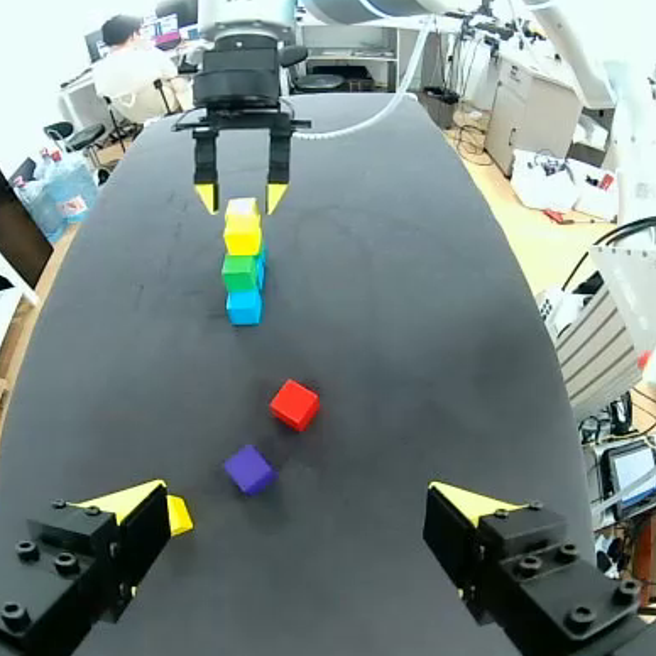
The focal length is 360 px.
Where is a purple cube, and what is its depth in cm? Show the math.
Location: (247, 467)
Endpoints: (237, 454), (263, 487)
Apparent span = sqrt((263 - 237)^2 + (487 - 454)^2) = 42 px
Physical span ≈ 3.5 cm
Distance = focal length * physical span / apparent span = 360 * 3.5 / 42 = 30.0 cm
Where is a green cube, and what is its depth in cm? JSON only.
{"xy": [239, 269], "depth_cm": 34.2}
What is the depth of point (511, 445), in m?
0.291
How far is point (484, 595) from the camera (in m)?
0.061
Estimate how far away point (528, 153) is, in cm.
149.3
